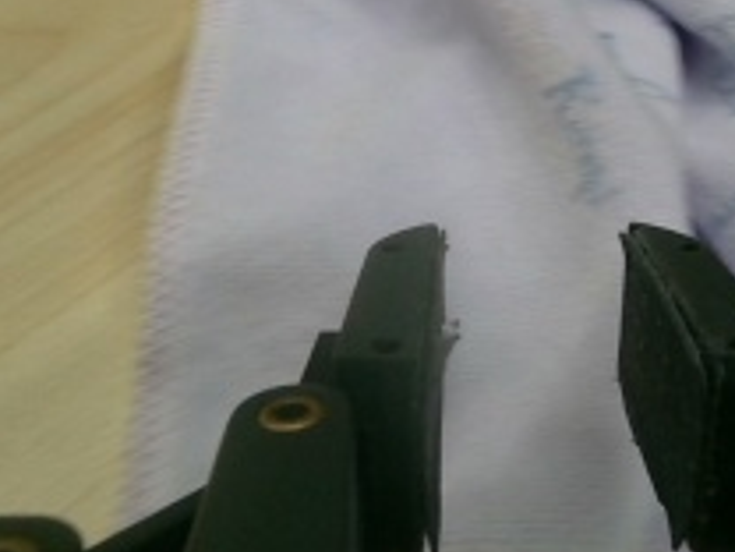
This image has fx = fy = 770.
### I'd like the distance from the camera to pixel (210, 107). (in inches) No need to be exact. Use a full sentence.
The image puts pixel (210, 107) at a depth of 6 in.

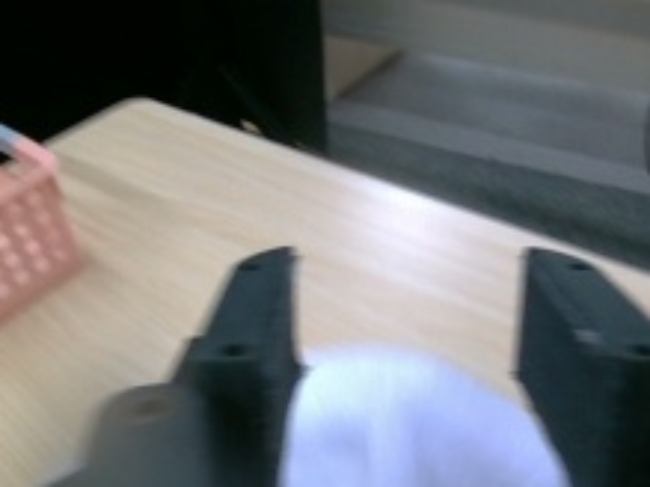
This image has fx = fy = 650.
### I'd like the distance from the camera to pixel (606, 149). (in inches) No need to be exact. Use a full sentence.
The image puts pixel (606, 149) at a depth of 61 in.

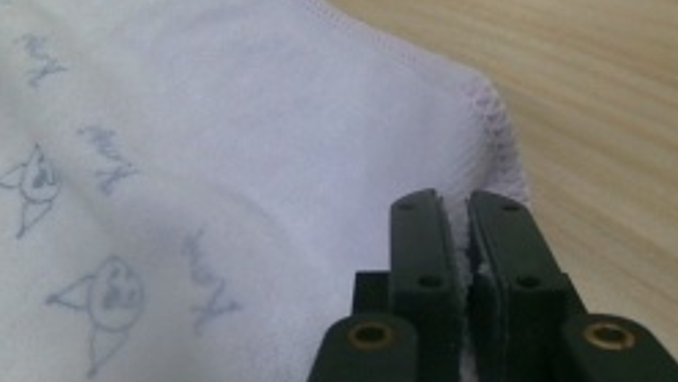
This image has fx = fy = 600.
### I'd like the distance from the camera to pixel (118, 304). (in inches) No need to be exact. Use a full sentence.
The image puts pixel (118, 304) at a depth of 6 in.

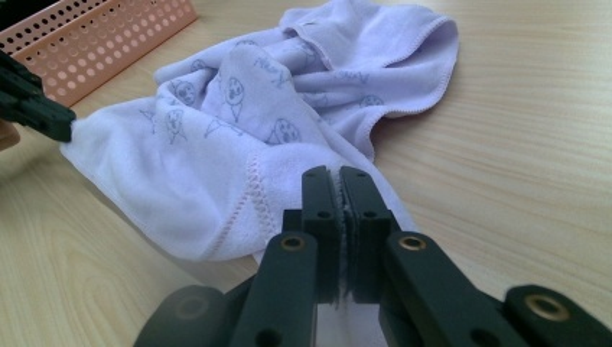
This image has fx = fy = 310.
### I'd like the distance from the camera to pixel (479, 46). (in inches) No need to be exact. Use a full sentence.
The image puts pixel (479, 46) at a depth of 10 in.

